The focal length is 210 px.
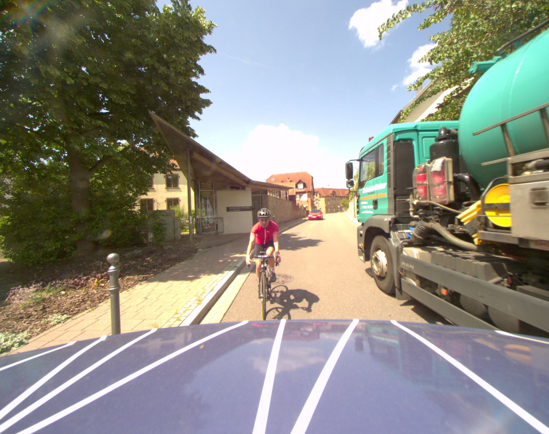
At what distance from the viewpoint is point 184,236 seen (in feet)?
46.4

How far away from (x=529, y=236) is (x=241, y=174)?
11.4 metres

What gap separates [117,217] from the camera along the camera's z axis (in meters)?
8.56

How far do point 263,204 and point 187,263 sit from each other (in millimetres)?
12314

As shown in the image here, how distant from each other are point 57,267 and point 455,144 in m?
10.7

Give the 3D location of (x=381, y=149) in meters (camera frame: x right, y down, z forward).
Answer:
(1.95, -1.23, 3.79)

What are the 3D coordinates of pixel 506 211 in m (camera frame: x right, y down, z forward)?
(2.47, -0.06, 2.17)

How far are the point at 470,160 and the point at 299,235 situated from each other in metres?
11.5

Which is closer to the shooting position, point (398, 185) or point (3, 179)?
point (398, 185)

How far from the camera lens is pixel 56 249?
7.74m

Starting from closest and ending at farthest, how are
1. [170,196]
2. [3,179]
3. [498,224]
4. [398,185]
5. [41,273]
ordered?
[498,224]
[398,185]
[41,273]
[3,179]
[170,196]

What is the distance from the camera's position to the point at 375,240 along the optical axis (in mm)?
3698

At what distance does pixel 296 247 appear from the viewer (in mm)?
9460

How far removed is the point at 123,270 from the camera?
20.4 ft

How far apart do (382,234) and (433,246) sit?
0.99m

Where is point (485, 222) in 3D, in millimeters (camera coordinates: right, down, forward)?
(2134, 53, 2071)

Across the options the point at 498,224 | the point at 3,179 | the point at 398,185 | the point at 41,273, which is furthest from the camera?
the point at 3,179

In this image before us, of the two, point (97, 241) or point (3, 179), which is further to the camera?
point (3, 179)

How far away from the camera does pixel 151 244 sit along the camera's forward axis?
9.41m

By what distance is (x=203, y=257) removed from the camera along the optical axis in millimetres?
7477

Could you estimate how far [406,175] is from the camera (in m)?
2.89

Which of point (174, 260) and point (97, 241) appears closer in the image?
point (174, 260)

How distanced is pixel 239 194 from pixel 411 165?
12624 millimetres
